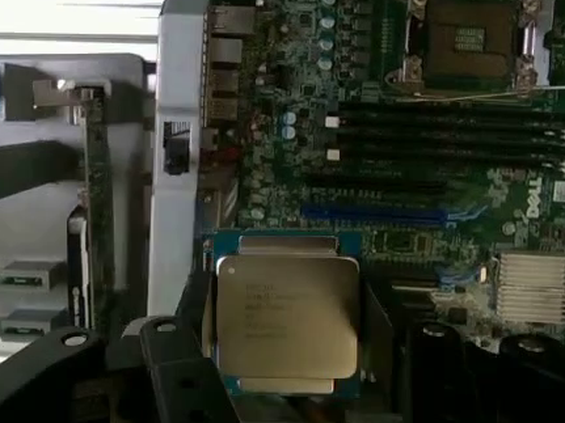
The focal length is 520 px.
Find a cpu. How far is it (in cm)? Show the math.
Pixel: (287, 316)
Edges: (281, 393), (286, 232)
Size in the image = √((286 - 281)² + (393 - 232)²) = 161 px
Real size ≈ 4.2 cm
Distance = focal length · real size / size in the image = 520 · 4.2 / 161 = 13.6 cm
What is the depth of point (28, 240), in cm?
36.9
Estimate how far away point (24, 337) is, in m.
0.350
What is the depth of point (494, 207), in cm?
33.8
